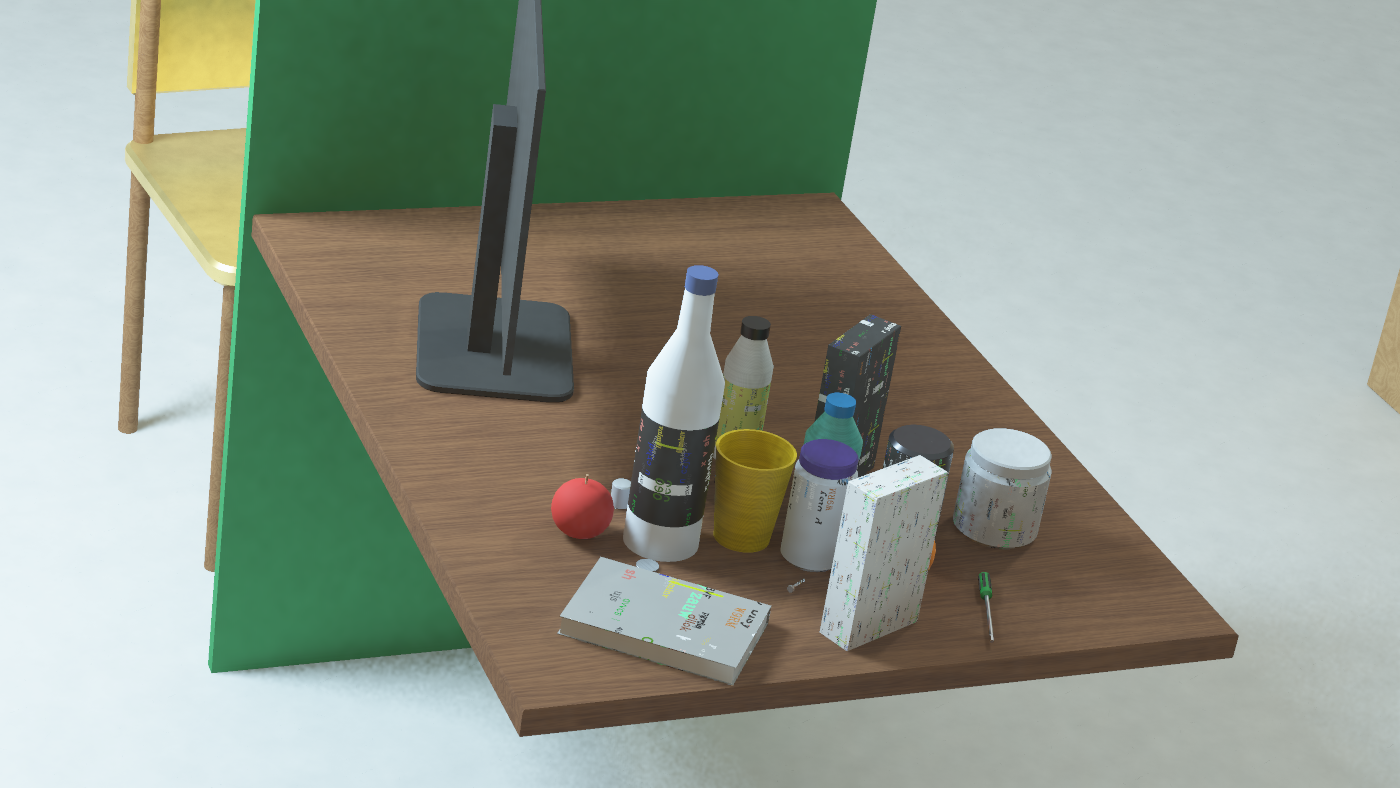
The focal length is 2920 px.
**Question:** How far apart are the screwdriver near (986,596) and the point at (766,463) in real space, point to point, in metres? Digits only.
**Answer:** 0.26

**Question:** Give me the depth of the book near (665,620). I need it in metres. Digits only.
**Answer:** 2.75

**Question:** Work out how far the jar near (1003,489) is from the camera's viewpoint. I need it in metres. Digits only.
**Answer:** 2.95

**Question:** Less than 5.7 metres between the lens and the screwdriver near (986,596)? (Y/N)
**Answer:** Y

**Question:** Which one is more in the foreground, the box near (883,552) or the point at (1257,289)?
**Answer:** box near (883,552)

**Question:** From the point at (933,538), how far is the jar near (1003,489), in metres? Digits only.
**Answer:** 0.18

